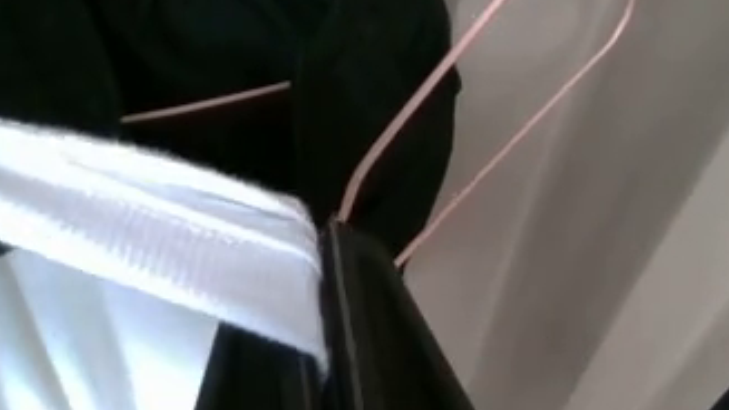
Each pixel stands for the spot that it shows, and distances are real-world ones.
What's the as-the-crow-flies distance from the spot at pixel (582, 326) to the spot at pixel (293, 286)?
About 0.715 meters

What depth would a depth sensor at the camera report for the spot at pixel (489, 366)?
About 0.948 meters

What's the range from the camera to the spot at pixel (293, 286)?
About 0.114 meters

Which one's further back, the spot at pixel (105, 181) or the spot at pixel (148, 12)?
The spot at pixel (148, 12)

How much distance separates the camera from the spot at pixel (299, 290)?
About 0.114 meters

